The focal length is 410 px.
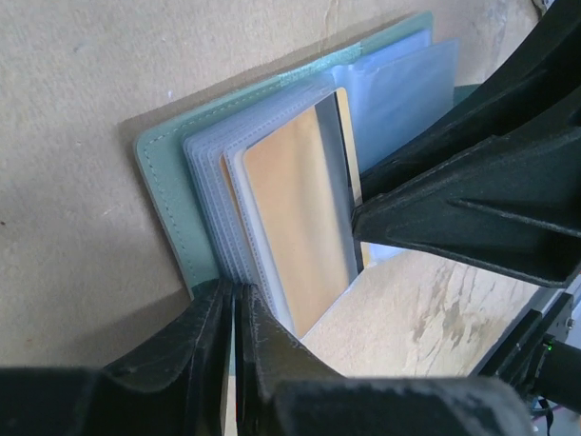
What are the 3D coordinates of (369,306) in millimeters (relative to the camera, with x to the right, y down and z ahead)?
(43, 49, 233)

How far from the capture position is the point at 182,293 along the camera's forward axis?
14.4 cm

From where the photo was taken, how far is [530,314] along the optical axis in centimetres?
45.5

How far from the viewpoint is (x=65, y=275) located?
11.4 centimetres

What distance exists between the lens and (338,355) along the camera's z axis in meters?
0.22

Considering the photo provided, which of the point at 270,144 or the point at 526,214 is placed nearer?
the point at 270,144

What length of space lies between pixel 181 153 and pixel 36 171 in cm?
4.2

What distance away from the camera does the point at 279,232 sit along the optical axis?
14.0cm

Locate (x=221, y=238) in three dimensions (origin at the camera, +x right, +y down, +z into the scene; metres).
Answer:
(-0.024, 0.007, 0.137)

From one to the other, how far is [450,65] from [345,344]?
157 mm

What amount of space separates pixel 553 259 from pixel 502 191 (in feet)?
0.12

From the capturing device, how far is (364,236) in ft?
0.55

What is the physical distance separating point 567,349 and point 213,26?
48.7 cm

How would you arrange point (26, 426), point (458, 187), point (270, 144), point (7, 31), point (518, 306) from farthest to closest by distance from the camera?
point (518, 306) → point (458, 187) → point (270, 144) → point (7, 31) → point (26, 426)

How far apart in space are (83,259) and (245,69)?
0.273ft

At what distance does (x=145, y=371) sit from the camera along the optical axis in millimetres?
68

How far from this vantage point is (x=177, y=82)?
0.13 m

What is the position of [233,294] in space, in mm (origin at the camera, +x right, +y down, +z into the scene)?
(-20, 26, 138)

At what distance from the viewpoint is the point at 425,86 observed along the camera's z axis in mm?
206

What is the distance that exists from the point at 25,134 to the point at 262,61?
8.3 cm

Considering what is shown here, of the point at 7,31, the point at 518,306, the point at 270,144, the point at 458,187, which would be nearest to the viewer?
the point at 7,31

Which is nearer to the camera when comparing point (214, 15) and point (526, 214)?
point (214, 15)

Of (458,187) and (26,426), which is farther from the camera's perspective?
(458,187)
